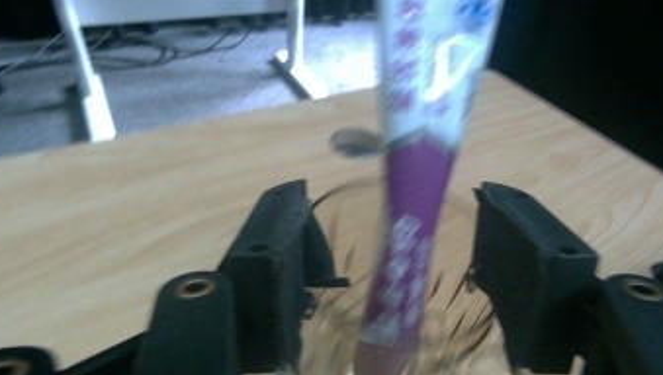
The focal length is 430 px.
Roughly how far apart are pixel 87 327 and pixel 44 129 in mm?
1361

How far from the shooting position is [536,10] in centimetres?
127.4

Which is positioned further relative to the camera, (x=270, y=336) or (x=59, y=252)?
(x=59, y=252)

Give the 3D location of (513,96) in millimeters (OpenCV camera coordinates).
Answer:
(209, -105, 481)

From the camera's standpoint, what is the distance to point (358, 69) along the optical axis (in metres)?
1.844

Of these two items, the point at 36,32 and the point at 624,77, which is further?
the point at 36,32

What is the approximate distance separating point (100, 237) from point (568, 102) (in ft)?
4.403

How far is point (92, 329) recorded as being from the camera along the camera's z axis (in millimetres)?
225

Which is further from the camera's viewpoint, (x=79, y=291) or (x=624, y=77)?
(x=624, y=77)

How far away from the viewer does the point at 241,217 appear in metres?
0.296

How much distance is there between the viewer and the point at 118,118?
4.578ft

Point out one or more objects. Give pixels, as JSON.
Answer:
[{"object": "glass", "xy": [409, 358]}, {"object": "tube", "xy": [417, 194]}]

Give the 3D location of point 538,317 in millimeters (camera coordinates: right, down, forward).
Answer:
(38, 24, 74)

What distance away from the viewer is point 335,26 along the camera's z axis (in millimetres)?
2198

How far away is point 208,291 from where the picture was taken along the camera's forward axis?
0.069 metres

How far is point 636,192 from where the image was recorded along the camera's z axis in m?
0.361

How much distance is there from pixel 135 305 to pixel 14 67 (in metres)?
1.774

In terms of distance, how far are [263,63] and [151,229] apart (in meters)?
1.603
